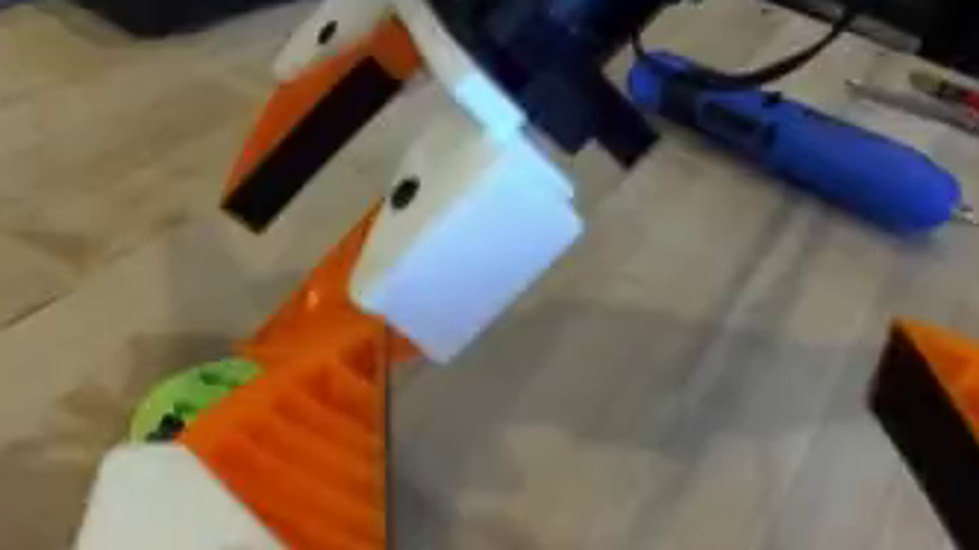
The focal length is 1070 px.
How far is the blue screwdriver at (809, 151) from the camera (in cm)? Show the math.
Actual span ~ 4.2 cm
Edges: (795, 182), (826, 116)
Span in the image = sqrt((826 - 795)**2 + (182 - 116)**2) = 73 px
Distance from the camera = focal length * actual span / span in the image = 1070 * 4.2 / 73 = 61.6 cm
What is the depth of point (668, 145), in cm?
66.4
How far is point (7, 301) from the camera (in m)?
0.429
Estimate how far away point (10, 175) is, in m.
0.500
